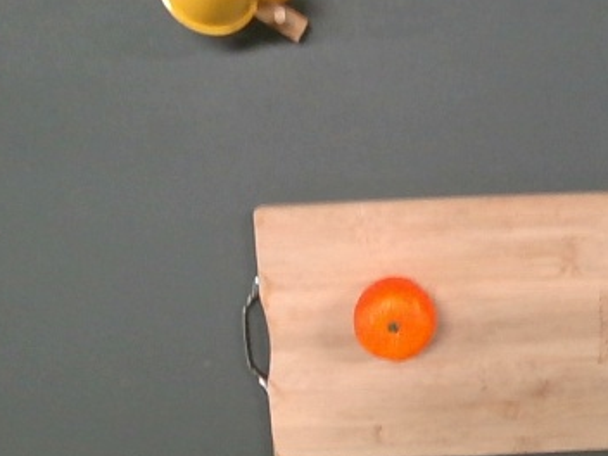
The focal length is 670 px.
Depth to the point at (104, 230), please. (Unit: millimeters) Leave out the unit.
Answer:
620
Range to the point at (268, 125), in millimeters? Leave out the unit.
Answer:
586
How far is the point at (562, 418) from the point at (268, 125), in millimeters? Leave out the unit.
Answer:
373
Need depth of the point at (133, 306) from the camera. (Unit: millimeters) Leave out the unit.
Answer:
629
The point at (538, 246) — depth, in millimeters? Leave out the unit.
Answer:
559
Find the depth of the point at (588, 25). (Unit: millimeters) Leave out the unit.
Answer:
537
